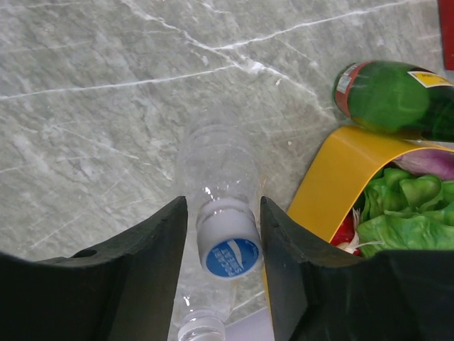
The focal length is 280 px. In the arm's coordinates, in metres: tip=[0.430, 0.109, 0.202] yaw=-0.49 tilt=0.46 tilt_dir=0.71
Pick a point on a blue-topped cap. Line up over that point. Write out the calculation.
Blue-topped cap: at (229, 247)
Where the gripper would land: (222, 203)
Offset right in the image ≈ -0.003 m
Offset up in the image ≈ 0.002 m
Image right, in the arm's axes = (cos(yaw), sin(yaw)) = (cos(-0.49), sin(-0.49)) = (0.882, -0.471)
Image up, in the arm's axes = (-sin(yaw), cos(yaw)) = (0.471, 0.882)
Move = offset right × image right + offset up × image up = -0.003 × (0.882, -0.471) + 0.002 × (0.471, 0.882) = (-0.002, 0.003) m
New position = tip + move = (0.430, 0.109) + (-0.002, 0.003) = (0.428, 0.112) m
Length of the move = √((-0.002)² + 0.003²) = 0.004 m
Already lined up (within 0.02 m)? 0.004 < 0.02, so yes
